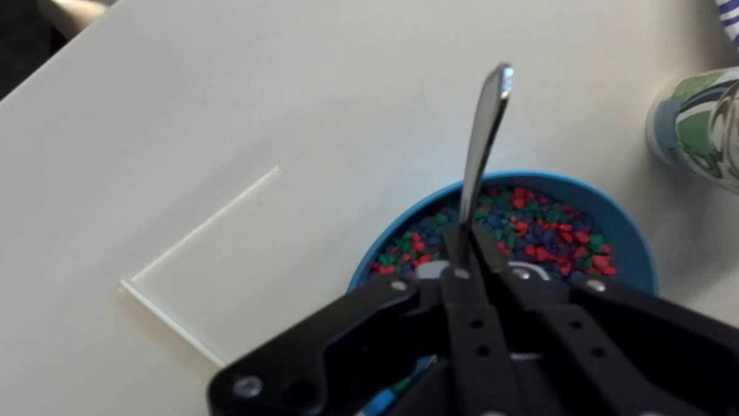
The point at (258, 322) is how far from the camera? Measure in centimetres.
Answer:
29 centimetres
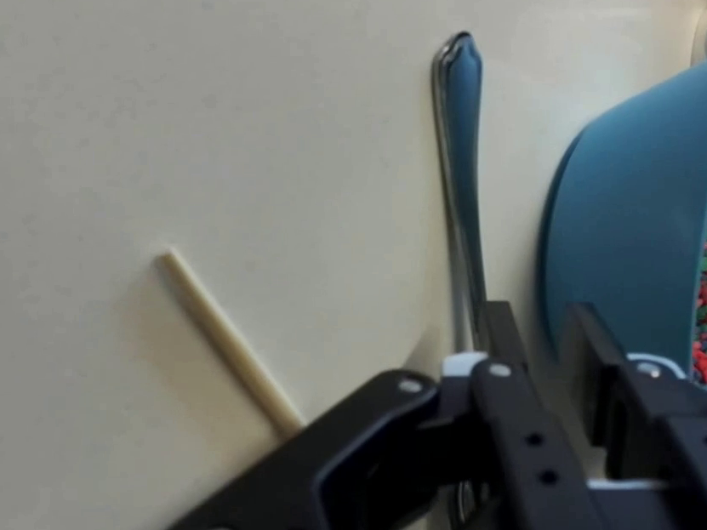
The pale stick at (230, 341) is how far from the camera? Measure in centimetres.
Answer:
13 centimetres
